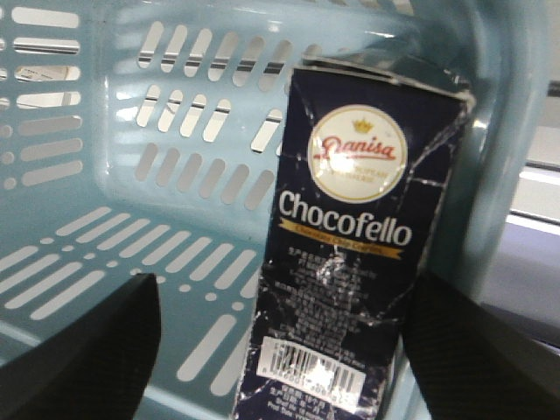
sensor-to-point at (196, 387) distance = 187 mm
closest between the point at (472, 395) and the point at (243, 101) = the point at (472, 395)
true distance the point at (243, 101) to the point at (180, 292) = 120 mm
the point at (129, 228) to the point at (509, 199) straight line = 248 mm
